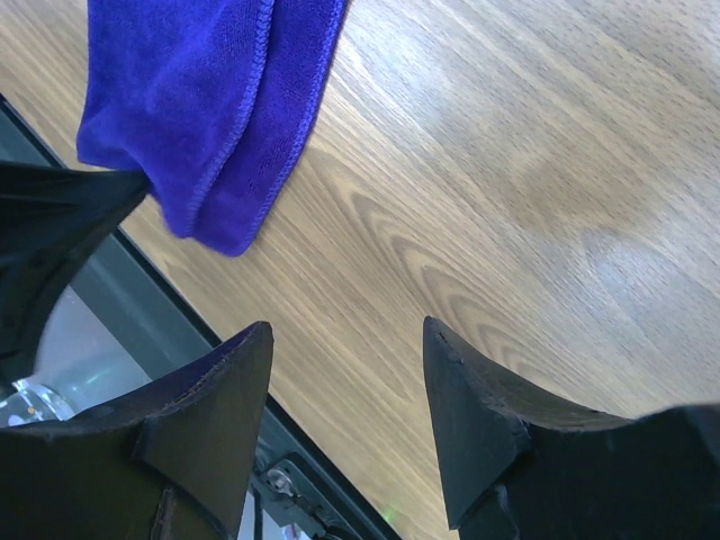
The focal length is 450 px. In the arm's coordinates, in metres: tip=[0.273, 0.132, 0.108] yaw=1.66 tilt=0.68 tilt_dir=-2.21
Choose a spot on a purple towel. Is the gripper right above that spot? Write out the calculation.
Purple towel: at (206, 87)
Spot straight below the gripper: (439, 250)
Error right in the picture: about -0.129 m
Error up in the picture: about 0.071 m
Picture right, in the arm's axes = (cos(yaw), sin(yaw)) = (cos(1.66), sin(1.66)) = (-0.089, 0.996)
Picture up, in the arm's axes = (-sin(yaw), cos(yaw)) = (-0.996, -0.089)
Move = error right * picture right + error up * picture up = -0.129 * (-0.089, 0.996) + 0.071 * (-0.996, -0.089) = (-0.059, -0.135) m
New position = tip + move = (0.273, 0.132) + (-0.059, -0.135) = (0.214, -0.003) m
Distance to move = sqrt((-0.059)^2 + (-0.135)^2) = 0.147 m
Lined up (within 0.02 m)? 0.147 >= 0.02, so no
